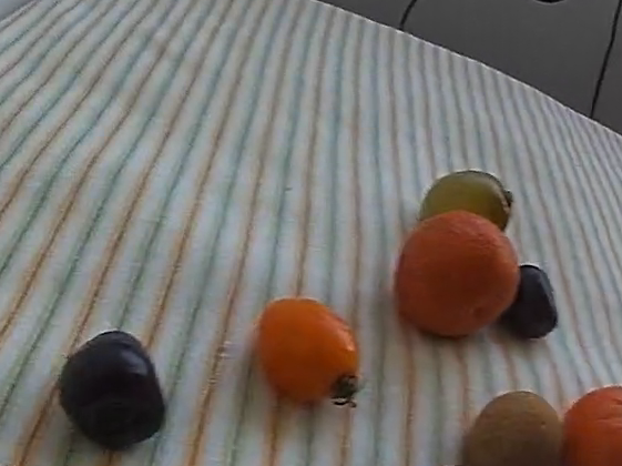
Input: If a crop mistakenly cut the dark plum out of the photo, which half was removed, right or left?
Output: left
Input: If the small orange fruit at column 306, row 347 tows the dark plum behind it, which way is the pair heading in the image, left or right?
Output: right
